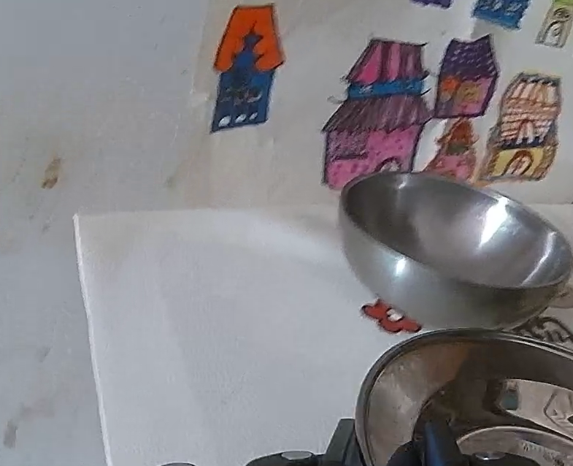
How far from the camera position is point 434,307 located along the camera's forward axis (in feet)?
0.769

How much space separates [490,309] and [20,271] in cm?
29.1

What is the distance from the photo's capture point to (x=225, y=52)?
32.0cm

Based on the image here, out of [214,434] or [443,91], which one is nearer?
[214,434]

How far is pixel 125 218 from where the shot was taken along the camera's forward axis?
1.079 ft

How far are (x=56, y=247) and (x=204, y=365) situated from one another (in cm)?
16.4

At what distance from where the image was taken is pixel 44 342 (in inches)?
14.30

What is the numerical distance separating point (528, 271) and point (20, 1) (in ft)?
1.063

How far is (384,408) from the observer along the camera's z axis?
0.158 m

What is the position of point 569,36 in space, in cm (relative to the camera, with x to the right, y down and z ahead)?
(23.0, -17.5, 39.9)

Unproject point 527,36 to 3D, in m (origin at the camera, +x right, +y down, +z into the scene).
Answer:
(0.183, -0.162, 0.385)

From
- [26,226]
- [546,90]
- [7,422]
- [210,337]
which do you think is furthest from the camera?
[546,90]

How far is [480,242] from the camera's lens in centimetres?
30.8

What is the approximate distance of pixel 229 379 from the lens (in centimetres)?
22.7

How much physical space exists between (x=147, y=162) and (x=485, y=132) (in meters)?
0.260

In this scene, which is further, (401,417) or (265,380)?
(265,380)

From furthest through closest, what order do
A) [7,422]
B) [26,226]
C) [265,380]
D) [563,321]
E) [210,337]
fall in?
[7,422], [26,226], [563,321], [210,337], [265,380]

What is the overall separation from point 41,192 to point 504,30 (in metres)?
0.346

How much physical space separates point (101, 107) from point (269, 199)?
13.2 centimetres

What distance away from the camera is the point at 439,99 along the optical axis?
382 millimetres

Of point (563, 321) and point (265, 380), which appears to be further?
point (563, 321)

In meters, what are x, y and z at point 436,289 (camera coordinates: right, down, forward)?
(0.064, 0.024, 0.228)

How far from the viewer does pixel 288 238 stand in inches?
13.34
